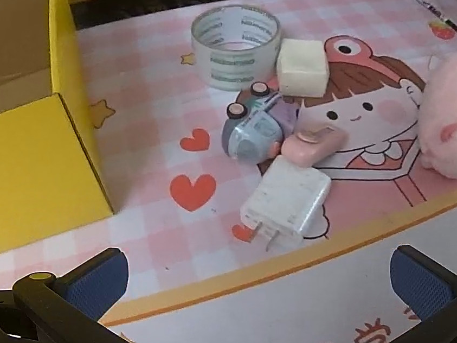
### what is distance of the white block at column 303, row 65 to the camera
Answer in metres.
0.350

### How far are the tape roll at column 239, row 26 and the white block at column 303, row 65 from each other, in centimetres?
9.5

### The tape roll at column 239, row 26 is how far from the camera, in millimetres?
402

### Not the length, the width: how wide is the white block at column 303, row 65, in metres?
0.045

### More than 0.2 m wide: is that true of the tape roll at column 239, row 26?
No.

